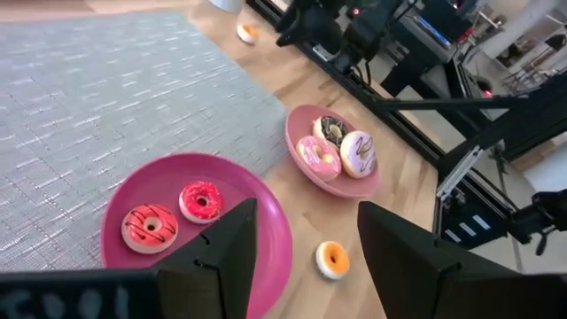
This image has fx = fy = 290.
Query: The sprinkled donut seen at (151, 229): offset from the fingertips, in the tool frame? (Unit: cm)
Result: left 14.6, then down 10.5, then forward 14.9
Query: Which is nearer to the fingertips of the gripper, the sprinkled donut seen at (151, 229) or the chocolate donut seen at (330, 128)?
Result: sprinkled donut
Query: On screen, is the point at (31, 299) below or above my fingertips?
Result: below
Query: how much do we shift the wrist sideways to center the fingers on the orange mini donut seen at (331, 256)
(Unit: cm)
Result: right 5.3
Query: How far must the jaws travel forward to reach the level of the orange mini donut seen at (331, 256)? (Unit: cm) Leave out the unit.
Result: 23.4
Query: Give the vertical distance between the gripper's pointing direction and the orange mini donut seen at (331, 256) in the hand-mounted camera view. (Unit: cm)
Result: down 20.3
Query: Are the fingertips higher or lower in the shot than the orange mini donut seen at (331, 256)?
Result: higher
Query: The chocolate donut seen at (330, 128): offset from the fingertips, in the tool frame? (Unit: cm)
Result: right 6.8, then down 6.3, then forward 41.1
